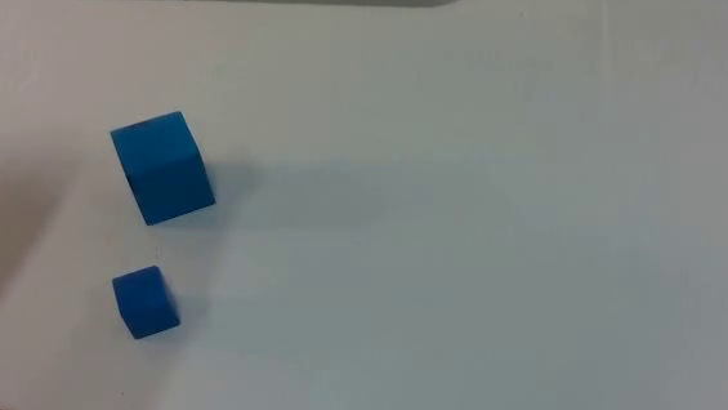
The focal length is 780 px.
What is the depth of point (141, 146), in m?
0.522
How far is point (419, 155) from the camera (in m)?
0.582
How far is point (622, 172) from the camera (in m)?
0.561
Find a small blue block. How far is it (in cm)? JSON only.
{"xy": [159, 154], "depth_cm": 51.6}
